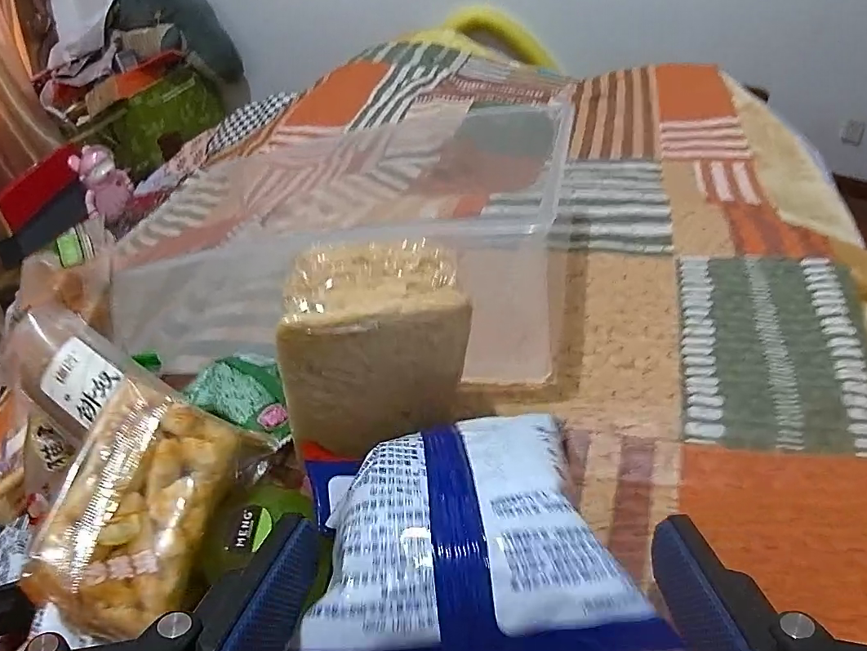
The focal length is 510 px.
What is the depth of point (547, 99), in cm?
57.3
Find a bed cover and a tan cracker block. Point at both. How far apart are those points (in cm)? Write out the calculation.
Bed cover: at (824, 474), depth ~ 14.9 cm
Tan cracker block: at (375, 343), depth ~ 13.5 cm
Offset in the image plane ~ 15.7 cm
Depth offset = 14.9 - 13.5 = 1.4 cm
Straight-line distance = sqrt(offset in the image plane**2 + depth offset**2) = sqrt(15.7**2 + 1.4**2) = 15.8 cm
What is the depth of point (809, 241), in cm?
23.7
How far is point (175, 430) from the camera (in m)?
0.129
